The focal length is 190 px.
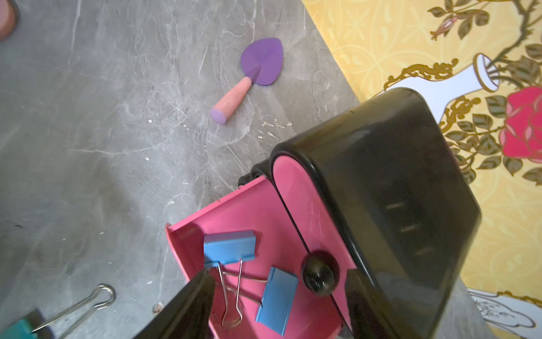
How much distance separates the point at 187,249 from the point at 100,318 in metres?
0.121

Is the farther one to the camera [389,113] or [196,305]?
[389,113]

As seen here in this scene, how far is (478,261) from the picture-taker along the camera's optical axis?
1.547 ft

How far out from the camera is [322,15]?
466mm

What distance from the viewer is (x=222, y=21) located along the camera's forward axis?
13.74 inches

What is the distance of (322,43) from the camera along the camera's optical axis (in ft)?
1.521

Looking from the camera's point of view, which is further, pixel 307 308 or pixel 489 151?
pixel 489 151

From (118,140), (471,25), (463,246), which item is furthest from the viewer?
(471,25)

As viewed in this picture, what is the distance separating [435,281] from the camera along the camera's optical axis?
163mm

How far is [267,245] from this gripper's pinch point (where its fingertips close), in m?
0.124

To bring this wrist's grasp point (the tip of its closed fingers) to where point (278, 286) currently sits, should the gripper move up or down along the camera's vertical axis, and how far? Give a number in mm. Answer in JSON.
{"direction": "down", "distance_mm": 63}

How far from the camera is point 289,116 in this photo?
368 millimetres

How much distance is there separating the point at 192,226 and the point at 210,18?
1.117ft

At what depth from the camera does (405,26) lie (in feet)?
1.212

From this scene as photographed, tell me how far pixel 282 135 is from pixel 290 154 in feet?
0.686

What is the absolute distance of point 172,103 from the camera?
27.7cm

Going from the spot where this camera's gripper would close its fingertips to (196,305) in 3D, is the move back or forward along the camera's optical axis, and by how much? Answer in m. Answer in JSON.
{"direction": "back", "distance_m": 0.028}

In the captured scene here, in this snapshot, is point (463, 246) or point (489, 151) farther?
point (489, 151)

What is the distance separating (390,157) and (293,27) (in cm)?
39.1

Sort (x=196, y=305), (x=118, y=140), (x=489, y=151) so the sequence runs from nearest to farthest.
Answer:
(x=196, y=305) < (x=118, y=140) < (x=489, y=151)

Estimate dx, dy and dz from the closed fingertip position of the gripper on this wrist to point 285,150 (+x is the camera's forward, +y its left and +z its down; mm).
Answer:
(55, -7, -65)

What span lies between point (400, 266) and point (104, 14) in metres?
0.447

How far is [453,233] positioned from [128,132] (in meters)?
0.387

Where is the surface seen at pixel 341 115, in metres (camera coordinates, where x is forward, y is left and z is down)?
(0.186, -0.064, -0.050)

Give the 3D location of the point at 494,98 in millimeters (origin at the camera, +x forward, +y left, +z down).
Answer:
(330, -379, -117)

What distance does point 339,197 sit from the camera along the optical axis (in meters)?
0.137

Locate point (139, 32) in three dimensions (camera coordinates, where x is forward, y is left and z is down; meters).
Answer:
(0.279, 0.202, -0.189)
